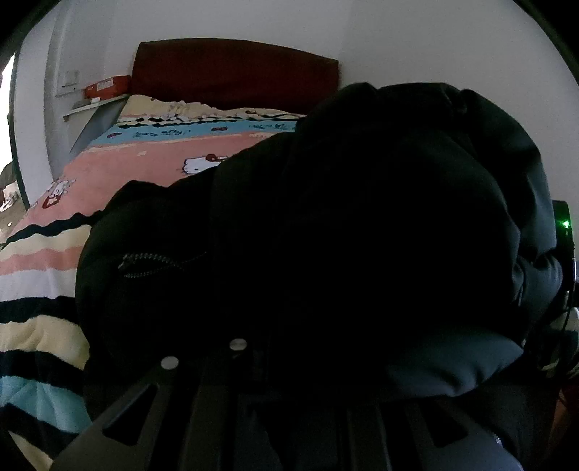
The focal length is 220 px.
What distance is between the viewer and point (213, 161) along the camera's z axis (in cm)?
53.0

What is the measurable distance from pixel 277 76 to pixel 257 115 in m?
0.397

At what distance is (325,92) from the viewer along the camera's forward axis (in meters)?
1.375

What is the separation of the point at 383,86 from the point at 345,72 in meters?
0.457

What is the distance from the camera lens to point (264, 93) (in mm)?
1226

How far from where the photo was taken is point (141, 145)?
576 millimetres

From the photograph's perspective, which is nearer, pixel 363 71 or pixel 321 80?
pixel 363 71

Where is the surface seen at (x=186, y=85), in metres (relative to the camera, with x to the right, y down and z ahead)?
(-0.613, -0.978, 1.006)

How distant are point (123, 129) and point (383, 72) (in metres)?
1.506

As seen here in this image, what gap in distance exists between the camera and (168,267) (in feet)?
0.422

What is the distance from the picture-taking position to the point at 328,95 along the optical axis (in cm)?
139.7

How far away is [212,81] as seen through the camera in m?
1.059

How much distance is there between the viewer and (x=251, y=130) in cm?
87.0

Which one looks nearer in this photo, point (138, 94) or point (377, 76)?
point (138, 94)

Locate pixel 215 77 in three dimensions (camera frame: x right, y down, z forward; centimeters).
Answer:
(-44.7, -104.4, 104.8)

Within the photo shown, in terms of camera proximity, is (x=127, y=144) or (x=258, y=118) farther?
(x=258, y=118)

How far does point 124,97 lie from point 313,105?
4.335ft
